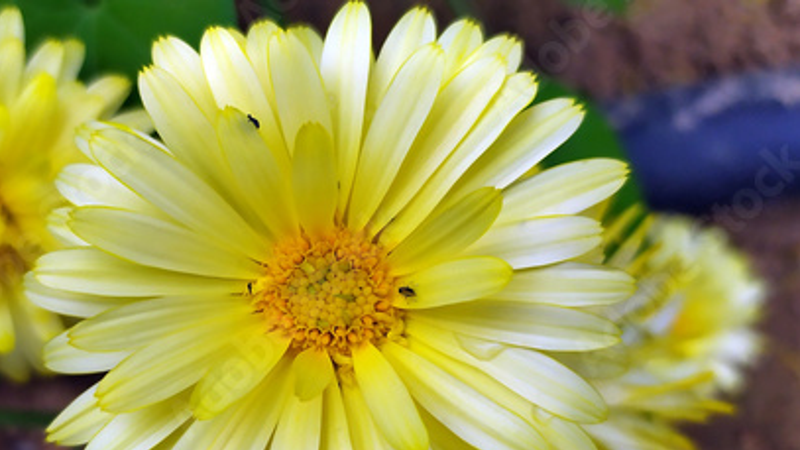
From the lens, the yellow flower seen at (x=700, y=305) is about 0.172 m away.
Of the green leaf seen at (x=590, y=144) and the yellow petal with white stripe seen at (x=525, y=325), nearest the camera position is the yellow petal with white stripe.
Seen from the camera, the flower disc floret seen at (x=329, y=291) lies at a depth of 0.111 m.
When pixel (x=789, y=313) and pixel (x=219, y=67) are compared by distance to the camera, the closer is pixel (x=219, y=67).
